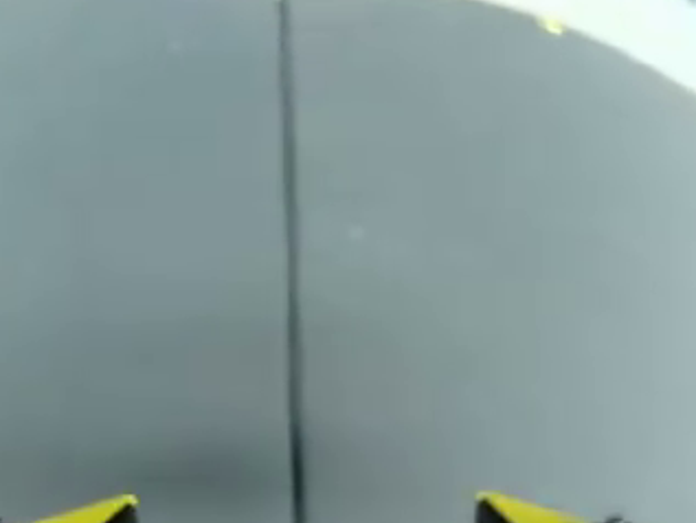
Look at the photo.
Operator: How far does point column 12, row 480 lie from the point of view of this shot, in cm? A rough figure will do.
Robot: 17 cm
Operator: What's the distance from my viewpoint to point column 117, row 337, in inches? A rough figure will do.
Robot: 8 in
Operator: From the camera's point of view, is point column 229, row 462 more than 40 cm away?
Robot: no
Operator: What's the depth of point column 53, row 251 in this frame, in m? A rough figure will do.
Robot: 0.21 m
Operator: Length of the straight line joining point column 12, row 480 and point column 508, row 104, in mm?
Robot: 376 mm
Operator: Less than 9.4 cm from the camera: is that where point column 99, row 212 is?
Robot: no
